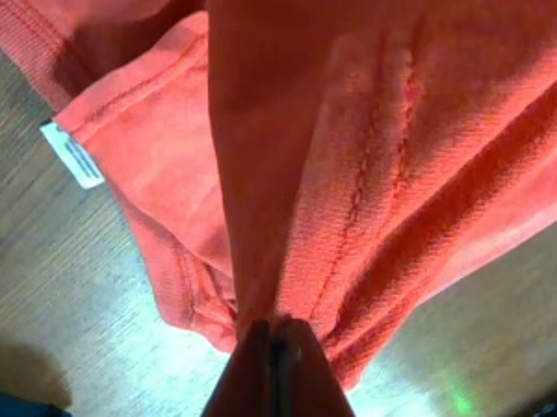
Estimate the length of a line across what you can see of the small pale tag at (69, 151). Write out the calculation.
Real span: about 3.3 cm
Endpoints: (48, 123), (97, 186)
Span in pixels = sqrt((97 - 48)^2 + (186 - 123)^2) = 80 px
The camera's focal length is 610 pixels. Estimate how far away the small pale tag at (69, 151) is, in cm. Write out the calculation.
Distance from the camera = focal length * real span / span in pixels = 610 * 3.3 / 80 = 25.2 cm
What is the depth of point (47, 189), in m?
0.253
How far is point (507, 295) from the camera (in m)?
0.328
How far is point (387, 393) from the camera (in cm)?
35.6
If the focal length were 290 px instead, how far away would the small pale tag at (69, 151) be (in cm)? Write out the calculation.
Distance from the camera = focal length * real span / span in pixels = 290 * 3.3 / 80 = 12.0 cm
